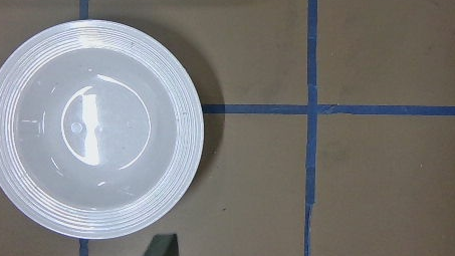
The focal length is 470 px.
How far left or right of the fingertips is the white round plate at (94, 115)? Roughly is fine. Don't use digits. twenty-one centimetres left
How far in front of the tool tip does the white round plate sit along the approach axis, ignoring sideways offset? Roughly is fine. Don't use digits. thirty-four centimetres
